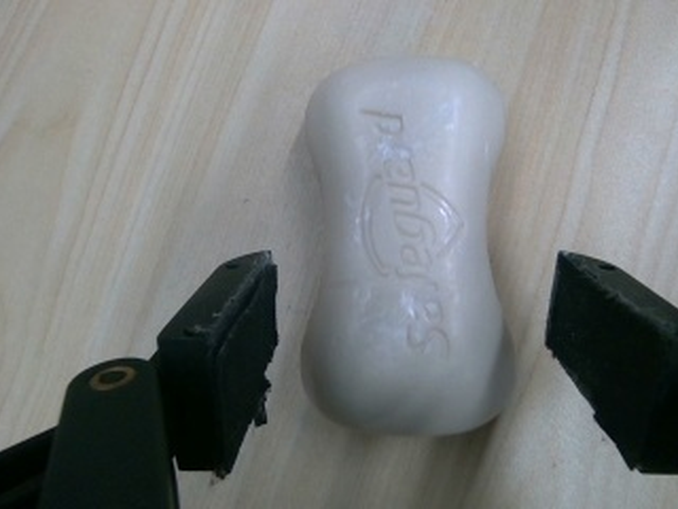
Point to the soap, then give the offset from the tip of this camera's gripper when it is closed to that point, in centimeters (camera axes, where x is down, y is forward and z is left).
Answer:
[405,244], offset (-1.0, -1.1, 0.3)

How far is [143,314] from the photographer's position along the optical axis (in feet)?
0.466

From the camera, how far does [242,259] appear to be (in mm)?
95

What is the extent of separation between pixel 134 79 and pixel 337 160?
86 mm

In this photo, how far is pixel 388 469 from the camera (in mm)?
125

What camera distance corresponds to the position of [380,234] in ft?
0.336

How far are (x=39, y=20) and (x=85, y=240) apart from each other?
3.11 inches

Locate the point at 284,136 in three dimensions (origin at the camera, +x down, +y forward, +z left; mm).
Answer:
(-36, 142, 16)

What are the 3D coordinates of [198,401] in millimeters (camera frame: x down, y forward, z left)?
(22, 70, 21)

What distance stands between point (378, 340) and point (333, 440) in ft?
0.149

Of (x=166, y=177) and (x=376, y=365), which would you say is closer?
(x=376, y=365)

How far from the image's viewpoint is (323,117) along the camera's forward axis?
11.4 cm

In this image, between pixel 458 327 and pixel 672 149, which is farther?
pixel 672 149

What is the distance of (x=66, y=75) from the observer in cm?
15.7

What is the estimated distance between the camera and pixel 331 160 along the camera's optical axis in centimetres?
11.0

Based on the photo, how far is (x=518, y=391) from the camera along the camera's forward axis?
0.400 feet

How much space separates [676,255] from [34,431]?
19.2 cm
